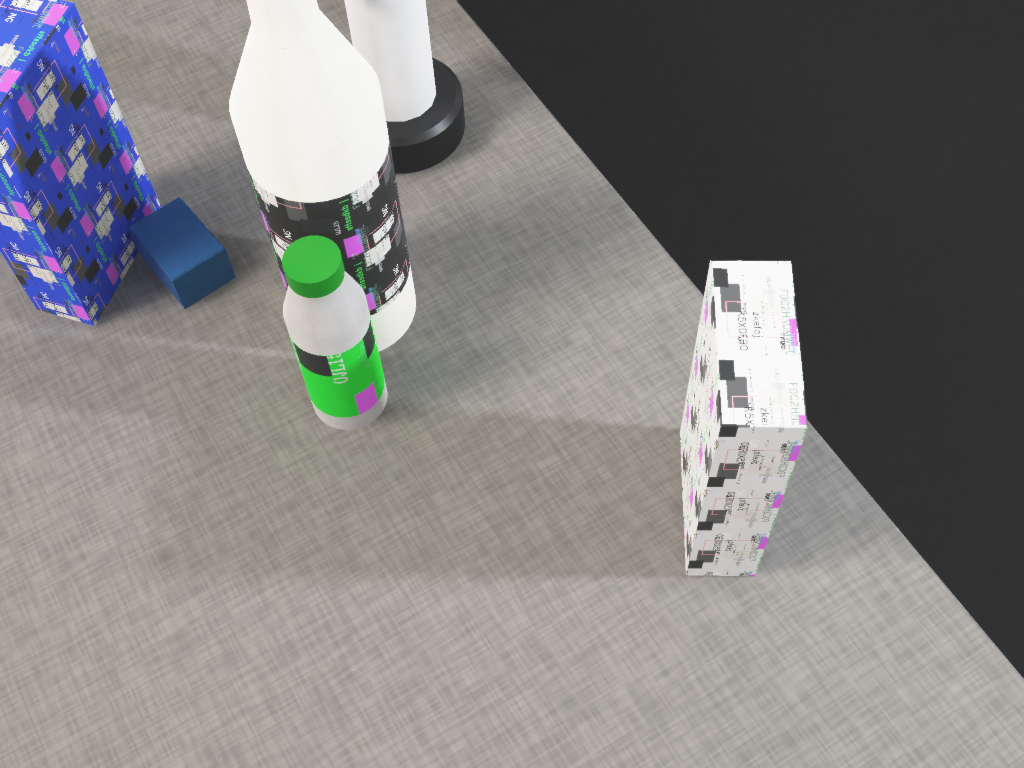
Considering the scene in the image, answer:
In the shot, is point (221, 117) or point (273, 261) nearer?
point (273, 261)

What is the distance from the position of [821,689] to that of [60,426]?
461 millimetres

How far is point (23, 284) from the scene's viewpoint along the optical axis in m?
0.774

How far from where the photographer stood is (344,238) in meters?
0.675

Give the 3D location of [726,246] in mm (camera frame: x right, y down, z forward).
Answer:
(296, -190, 1749)

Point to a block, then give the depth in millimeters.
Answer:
[182, 252], 779 millimeters

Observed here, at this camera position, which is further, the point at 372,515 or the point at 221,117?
the point at 221,117

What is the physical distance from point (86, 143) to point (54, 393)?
0.501 feet

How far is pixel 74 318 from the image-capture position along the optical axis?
31.16 inches

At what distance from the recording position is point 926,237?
5.729ft

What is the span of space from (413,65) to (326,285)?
0.213 meters

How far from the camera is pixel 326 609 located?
69.2 centimetres

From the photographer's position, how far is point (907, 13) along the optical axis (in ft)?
6.450

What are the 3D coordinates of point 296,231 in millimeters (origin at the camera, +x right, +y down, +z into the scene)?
(-114, -81, 669)

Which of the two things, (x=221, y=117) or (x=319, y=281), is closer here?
(x=319, y=281)

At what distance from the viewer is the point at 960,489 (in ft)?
5.088

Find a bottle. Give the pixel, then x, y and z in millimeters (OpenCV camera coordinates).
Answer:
(332,335), at (-94, -25, 664)

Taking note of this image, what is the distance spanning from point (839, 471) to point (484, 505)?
0.204m

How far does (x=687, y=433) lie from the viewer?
27.34 inches
